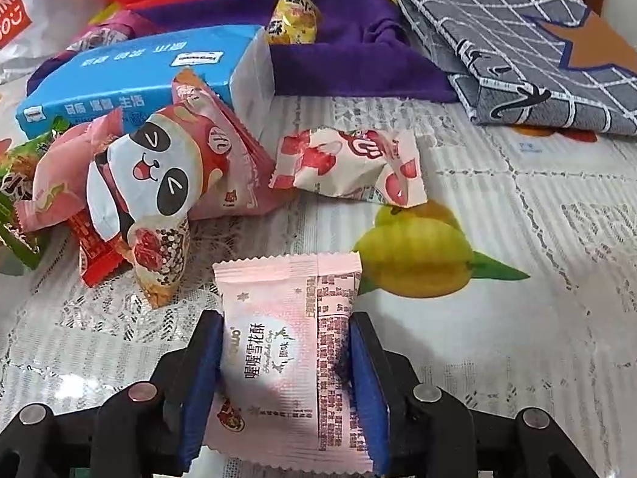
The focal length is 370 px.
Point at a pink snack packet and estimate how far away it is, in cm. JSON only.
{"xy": [370, 165], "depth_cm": 15.7}
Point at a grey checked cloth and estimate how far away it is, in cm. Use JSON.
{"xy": [521, 50], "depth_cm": 24.5}
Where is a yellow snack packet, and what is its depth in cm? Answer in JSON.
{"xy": [296, 17], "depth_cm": 28.4}
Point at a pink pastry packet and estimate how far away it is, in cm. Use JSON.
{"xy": [282, 406], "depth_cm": 10.1}
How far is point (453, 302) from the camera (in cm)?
13.1
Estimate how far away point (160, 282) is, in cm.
13.1
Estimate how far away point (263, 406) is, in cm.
10.2
